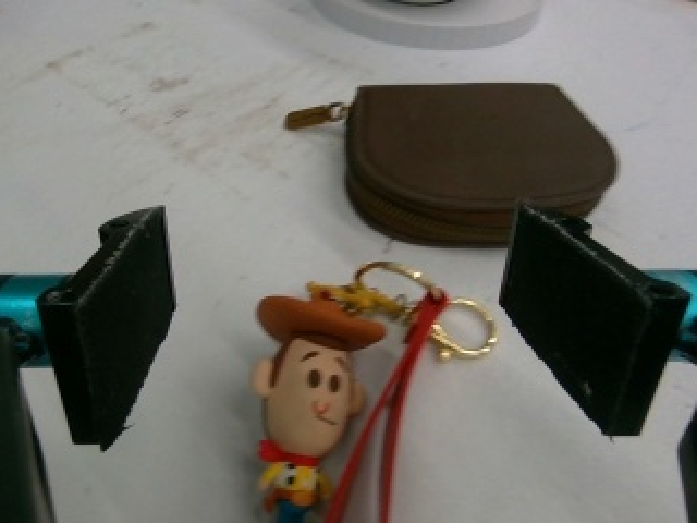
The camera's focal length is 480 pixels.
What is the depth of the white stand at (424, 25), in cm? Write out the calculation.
Real span ≈ 12.6 cm
Opposite edges: (340, 25), (532, 25)
Span in the image = 532 - 340 = 192 px
Depth = focal length · real span / span in the image = 480 · 12.6 / 192 = 31.5 cm
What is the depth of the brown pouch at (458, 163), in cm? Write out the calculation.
Real span ≈ 10.6 cm
Opposite edges: (348, 166), (616, 161)
Span in the image = √((616 - 348)² + (166 - 161)²) = 268 px
Depth = focal length · real span / span in the image = 480 · 10.6 / 268 = 19.0 cm
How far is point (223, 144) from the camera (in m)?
0.231
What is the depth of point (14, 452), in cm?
5.0
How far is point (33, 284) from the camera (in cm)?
8.2
